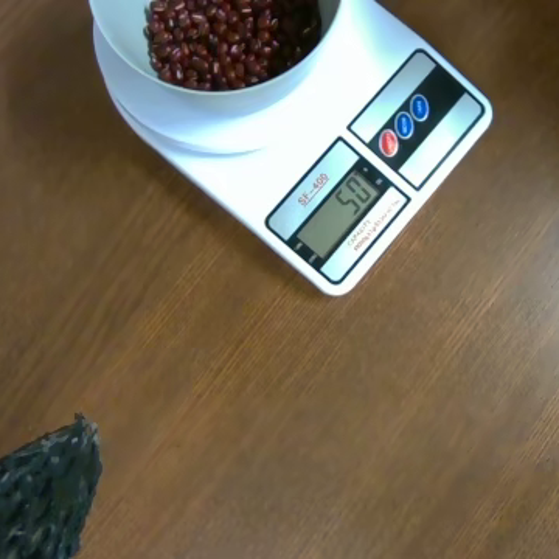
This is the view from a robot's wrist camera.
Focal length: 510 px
sideways move to the scale seen at (322, 168): Left: 0.4 inches
estimated depth of the scale seen at (322, 168): 11.4 inches
